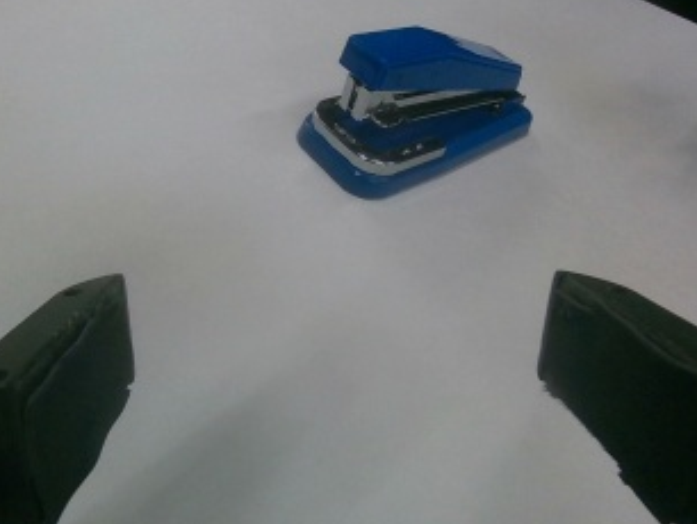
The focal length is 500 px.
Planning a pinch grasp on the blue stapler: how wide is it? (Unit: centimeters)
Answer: Roughly 7.0 centimeters.
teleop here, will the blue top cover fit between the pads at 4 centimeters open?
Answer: Yes.
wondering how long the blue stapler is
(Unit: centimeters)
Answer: Roughly 10.7 centimeters.
